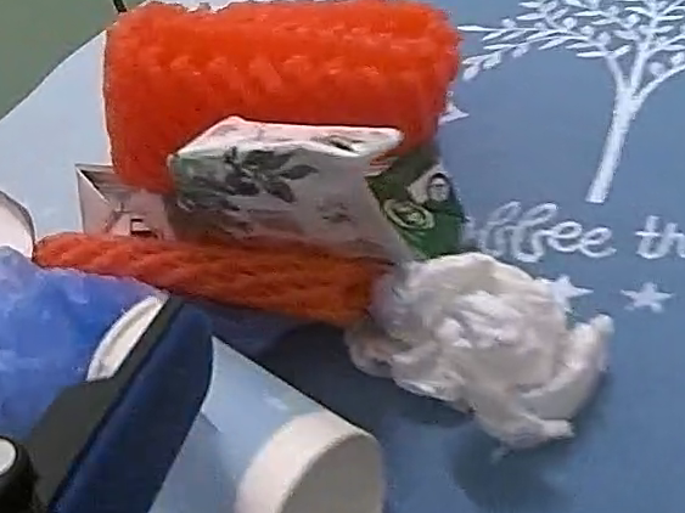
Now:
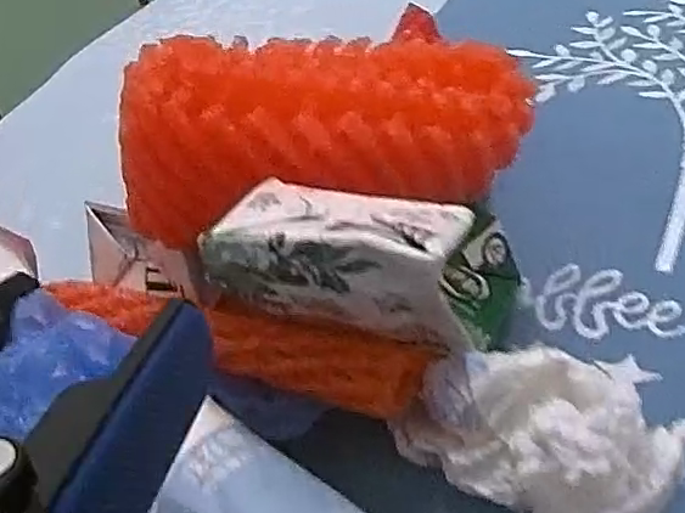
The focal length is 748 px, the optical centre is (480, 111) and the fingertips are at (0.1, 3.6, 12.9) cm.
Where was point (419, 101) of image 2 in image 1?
[355, 44]
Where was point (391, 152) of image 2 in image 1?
[333, 89]
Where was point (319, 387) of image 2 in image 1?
[276, 298]
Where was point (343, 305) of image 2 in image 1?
[294, 218]
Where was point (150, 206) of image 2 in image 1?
[131, 152]
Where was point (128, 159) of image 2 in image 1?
[111, 111]
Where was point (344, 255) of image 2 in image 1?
[287, 161]
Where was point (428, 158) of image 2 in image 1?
[366, 93]
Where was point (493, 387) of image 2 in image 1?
[426, 287]
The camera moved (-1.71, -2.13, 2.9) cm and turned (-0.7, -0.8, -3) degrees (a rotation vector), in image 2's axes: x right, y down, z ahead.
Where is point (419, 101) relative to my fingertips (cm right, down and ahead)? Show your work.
Match in image 1: (355, 44)
Lens distortion: small
With the camera's turn undone = (355, 44) rotated by (0.7, 0.8, 3) degrees = (369, 29)
Disparity in y = 29 − 101 = -72 px
Pixels from centre = 29 − 111 = -82 px
Depth = (focal length × move down − pixels from centre × move ahead) / disparity = (748 × (-2.13) − (-82) × 2.9) / (-72) = (-1593.24 − (-237.8)) / (-72) = -1355.44 / (-72) = 18.8 cm
Right of the camera = (x − centre x) × depth / focal length = (419 − 480) × 18.8 / 748 = -1.5 cm
Down from the camera = (y − centre y) × depth / focal length = (101 − 111) × 18.8 / 748 = -0.3 cm
From the fingertips = (right, down, depth) − fingertips = (-1.5, -0.3, 18.8) − (0.1, 3.6, 12.9) = (-1.6, -3.9, 5.9) cm
If I closed now, would that point be between the fingertips? no
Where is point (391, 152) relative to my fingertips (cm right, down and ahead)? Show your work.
Match in image 1: (333, 89)
Lens distortion: small
With the camera's turn undone = (333, 89) rotated by (0.7, 0.8, 3) degrees = (345, 73)
Disparity in y = 73 − 152 = -79 px
Pixels from centre = 73 − 111 = -38 px
Depth = (focal length × move down − pixels from centre × move ahead) / disparity = (748 × (-2.13) − (-38) × 2.9) / (-79) = (-1593.24 − (-110.2)) / (-79) = -1483.04 / (-79) = 18.8 cm
Right of the camera = (x − centre x) × depth / focal length = (391 − 480) × 18.8 / 748 = -2.2 cm
Down from the camera = (y − centre y) × depth / focal length = (152 − 111) × 18.8 / 748 = 1.0 cm
From the fingertips = (right, down, depth) − fingertips = (-2.2, 1.0, 18.8) − (0.1, 3.6, 12.9) = (-2.3, -2.6, 5.9) cm
If I closed now, would that point be between the fingertips? no
